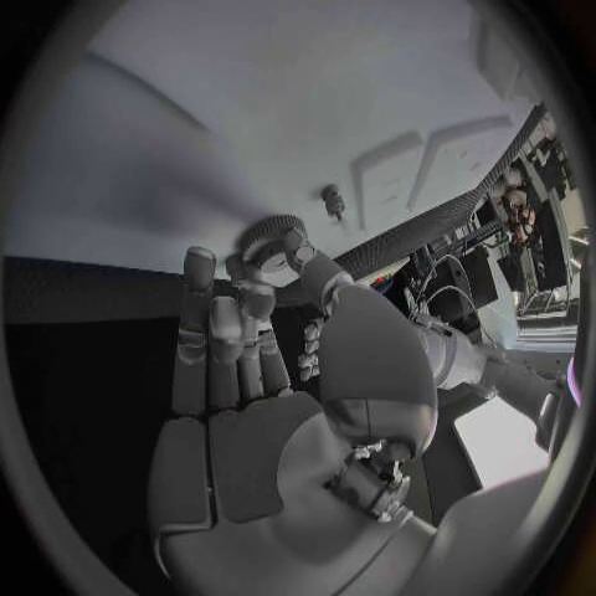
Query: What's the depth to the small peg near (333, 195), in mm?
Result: 107 millimetres
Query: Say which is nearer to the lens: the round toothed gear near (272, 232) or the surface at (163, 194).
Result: the surface at (163, 194)
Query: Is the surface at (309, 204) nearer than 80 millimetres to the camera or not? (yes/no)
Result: no
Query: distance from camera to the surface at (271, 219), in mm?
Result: 119 millimetres
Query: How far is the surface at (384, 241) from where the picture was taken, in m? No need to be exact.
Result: 0.29 metres
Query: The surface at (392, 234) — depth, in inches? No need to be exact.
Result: 10 inches
